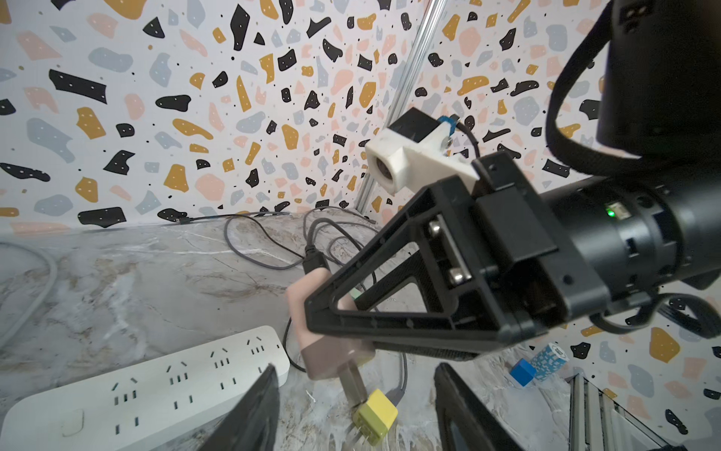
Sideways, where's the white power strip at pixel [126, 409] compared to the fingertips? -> My estimate is 21.6 cm to the left.
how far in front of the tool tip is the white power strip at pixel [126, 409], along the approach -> Looks like 8.0 cm.
